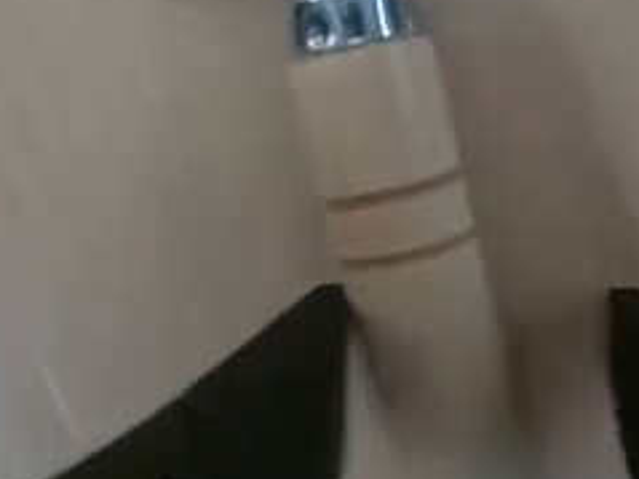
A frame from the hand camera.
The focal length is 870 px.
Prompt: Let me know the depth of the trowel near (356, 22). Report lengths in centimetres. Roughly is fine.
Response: 9 cm.

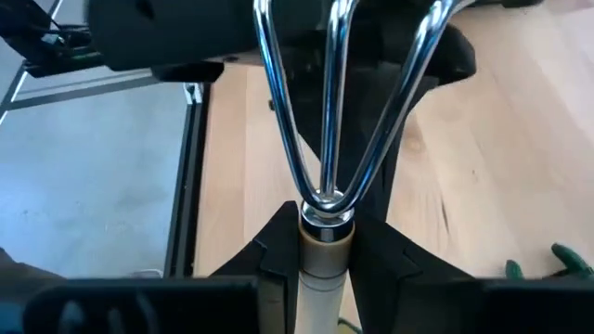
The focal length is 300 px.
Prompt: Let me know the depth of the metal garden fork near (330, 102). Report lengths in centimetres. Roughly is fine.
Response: 7 cm.

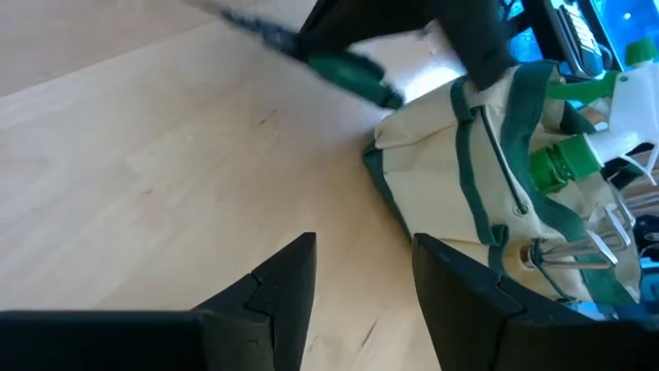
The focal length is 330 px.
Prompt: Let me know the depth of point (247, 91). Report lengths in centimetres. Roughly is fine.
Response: 23 cm.

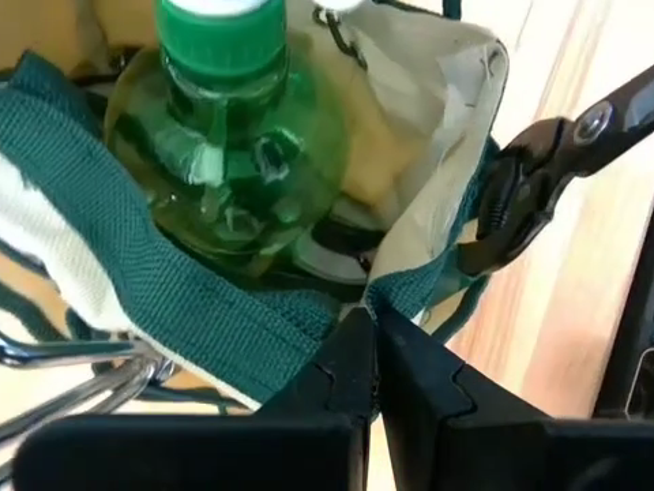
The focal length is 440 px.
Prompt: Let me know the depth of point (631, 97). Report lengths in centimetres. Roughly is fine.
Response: 9 cm.

